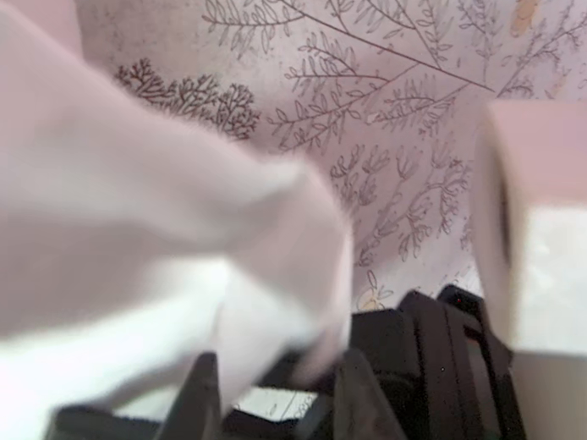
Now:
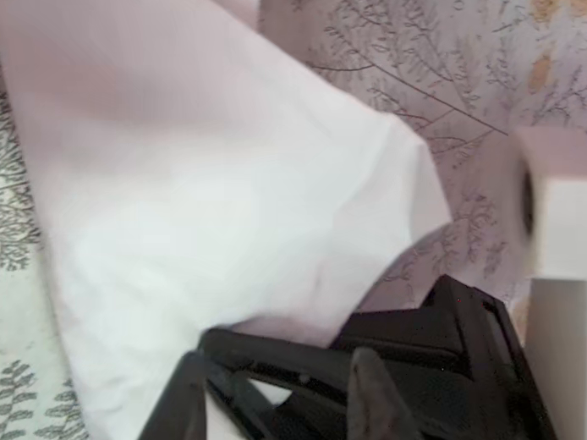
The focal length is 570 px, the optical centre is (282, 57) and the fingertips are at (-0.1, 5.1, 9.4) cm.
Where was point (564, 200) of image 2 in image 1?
[561, 240]
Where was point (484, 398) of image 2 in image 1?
out of view
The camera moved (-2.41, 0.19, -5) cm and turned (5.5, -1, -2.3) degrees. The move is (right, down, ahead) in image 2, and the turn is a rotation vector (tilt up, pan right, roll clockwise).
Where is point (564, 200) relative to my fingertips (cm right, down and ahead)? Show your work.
Same point in image 1: (561, 240)
Lens distortion: small
With the camera's turn undone = (561, 240) rotated by (-5.5, 1, 2.3) degrees = (575, 316)
Shift in y = 316 - 200 = 116 px
Pixels from centre = 316 - 57 = 259 px
Depth = (focal length * move down - pixels from centre * move ahead) / shift = (570 * 0.19 - 259 * (-5)) / 116 = (108.3 - (-1295)) / 116 = 1403.3 / 116 = 12.1 cm
Right of the camera: about 6.0 cm
Down from the camera: about 2.9 cm
From the fingertips = (right, down, depth) - fingertips = (6.0, 2.9, 12.1) - (-0.1, 5.1, 9.4) = (6.1, -2.2, 2.7) cm
Would the fingertips close on that exact spot? no
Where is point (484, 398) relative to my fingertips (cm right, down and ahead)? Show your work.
Same point in image 1: out of view, so can't triangulate
Depth by eye: about 15.8 cm
Right of the camera: about 5.6 cm
Down from the camera: about 8.8 cm
From the fingertips = (right, down, depth) - fingertips = (5.6, 8.8, 15.8) - (-0.1, 5.1, 9.4) = (5.7, 3.7, 6.4) cm
Would the fingertips close on that exact spot? no
